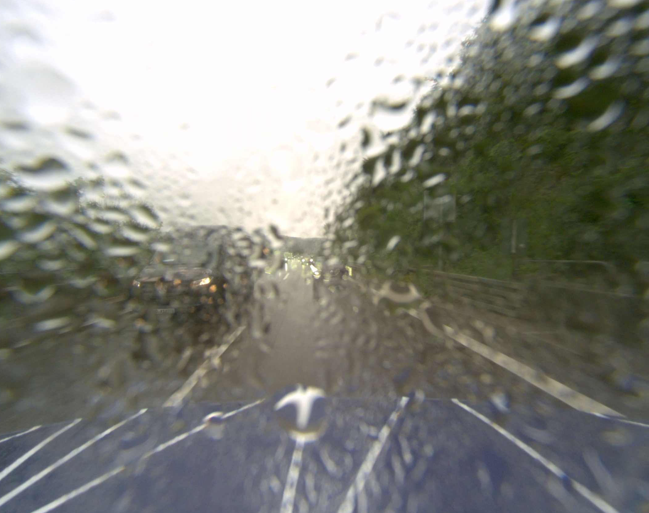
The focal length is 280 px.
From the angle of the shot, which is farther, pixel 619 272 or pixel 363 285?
pixel 363 285

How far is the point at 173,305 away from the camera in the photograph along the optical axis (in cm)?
612

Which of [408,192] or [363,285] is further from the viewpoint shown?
[408,192]

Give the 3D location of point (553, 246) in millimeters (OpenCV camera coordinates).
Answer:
(7499, -310, 9600)

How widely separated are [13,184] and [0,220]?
1.87 metres

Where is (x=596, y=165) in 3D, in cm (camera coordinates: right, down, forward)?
(996, -333, 1079)

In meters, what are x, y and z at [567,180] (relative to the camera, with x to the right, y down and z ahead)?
(9.32, -2.92, 11.25)

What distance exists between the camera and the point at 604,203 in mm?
8926

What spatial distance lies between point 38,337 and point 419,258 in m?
16.0

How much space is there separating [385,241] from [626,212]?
17.0 metres

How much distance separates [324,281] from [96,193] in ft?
72.3

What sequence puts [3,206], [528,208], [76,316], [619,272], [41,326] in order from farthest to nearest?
[3,206], [528,208], [619,272], [76,316], [41,326]

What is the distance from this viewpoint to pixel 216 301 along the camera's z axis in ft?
22.3

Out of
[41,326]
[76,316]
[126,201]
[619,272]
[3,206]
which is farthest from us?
[126,201]

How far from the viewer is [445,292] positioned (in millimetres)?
8255

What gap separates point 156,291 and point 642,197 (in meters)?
13.5

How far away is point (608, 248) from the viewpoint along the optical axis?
908 cm

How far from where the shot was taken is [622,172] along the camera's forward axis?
356 inches

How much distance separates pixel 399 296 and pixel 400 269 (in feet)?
7.93

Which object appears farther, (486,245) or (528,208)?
(486,245)

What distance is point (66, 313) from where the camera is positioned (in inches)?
301

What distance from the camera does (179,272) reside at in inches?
257

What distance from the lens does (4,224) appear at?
1158 centimetres
